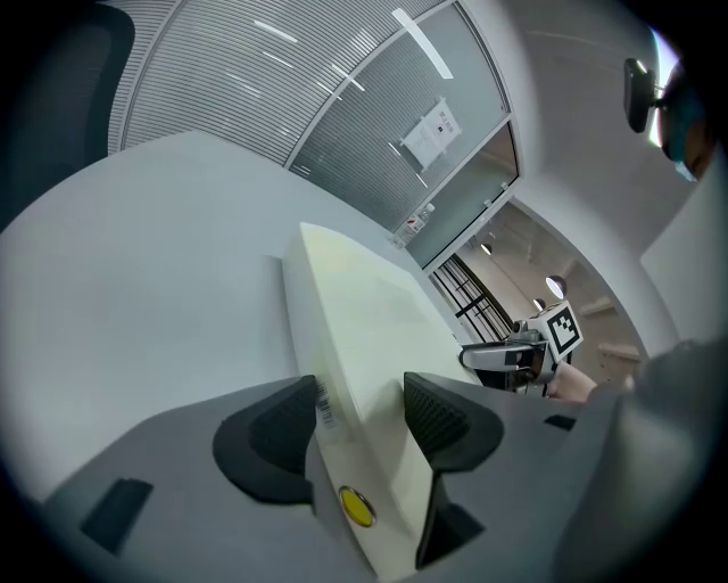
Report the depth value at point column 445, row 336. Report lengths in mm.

It's about 189 millimetres away.

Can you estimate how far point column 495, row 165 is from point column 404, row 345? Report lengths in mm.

Close to 2425 millimetres.

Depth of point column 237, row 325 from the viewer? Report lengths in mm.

It's about 120 millimetres away.

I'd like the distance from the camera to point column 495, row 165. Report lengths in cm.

138.2 centimetres.

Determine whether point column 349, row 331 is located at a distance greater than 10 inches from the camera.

No.

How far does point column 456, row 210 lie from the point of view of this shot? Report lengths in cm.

Roughly 174.7 centimetres from the viewpoint.

